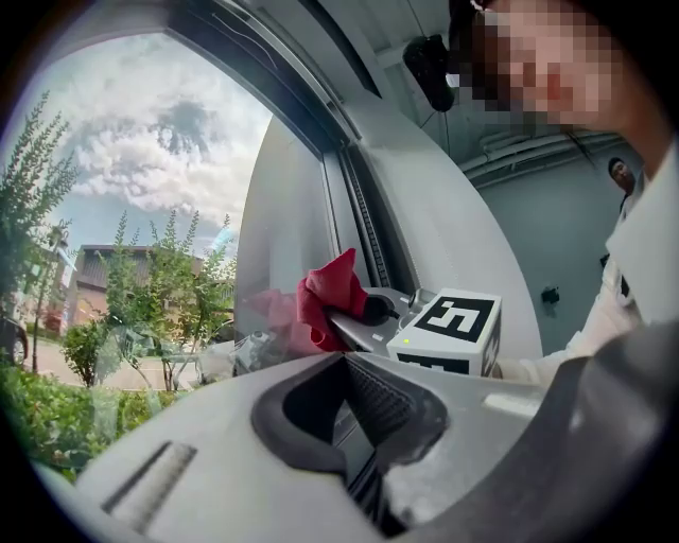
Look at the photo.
Estimate the true distance between the spot at pixel <340, 214> and the cloth at <328, 297>. Somewhere around 10.6 in.
From the camera, how far is the spot at pixel <479, 303>? I'd estimate 3.8 in.
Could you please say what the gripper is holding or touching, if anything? A red cloth
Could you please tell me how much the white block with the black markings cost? Can't tell from the photo
how much further is the spot at pixel <402, 146> than the spot at pixel <412, 239> from the cam Looks like 2.6 in.
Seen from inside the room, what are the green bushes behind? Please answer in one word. Window
What's the range from the camera to the cloth at <328, 297>? About 7.2 in from the camera.
